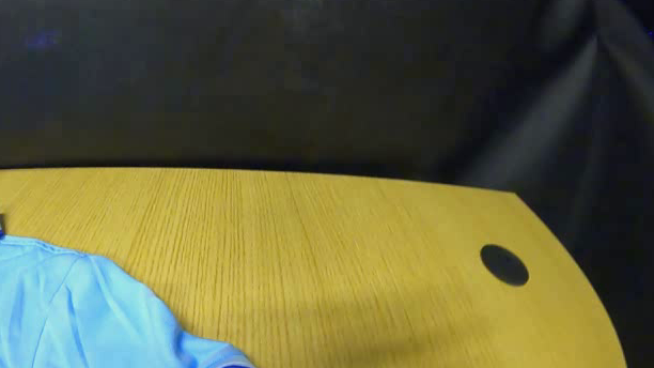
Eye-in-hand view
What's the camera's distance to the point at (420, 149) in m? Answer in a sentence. From the viewpoint of this photo, the point at (420, 149) is 0.390 meters away.
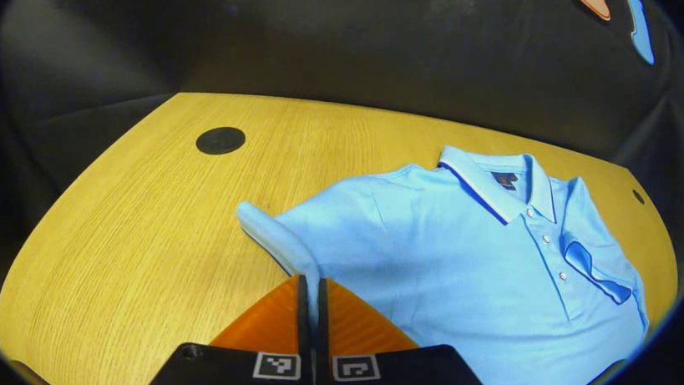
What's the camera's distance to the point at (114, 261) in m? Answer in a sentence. From the viewpoint of this photo, the point at (114, 261) is 0.126 meters away.
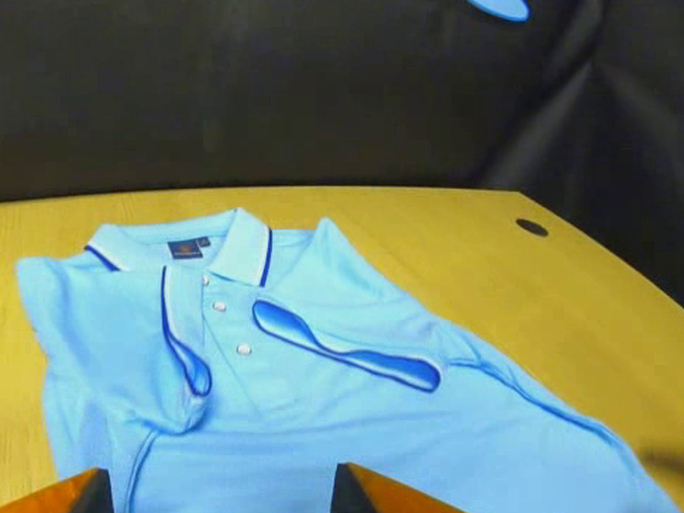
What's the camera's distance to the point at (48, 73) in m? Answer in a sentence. From the viewpoint of this photo, the point at (48, 73) is 0.335 meters away.
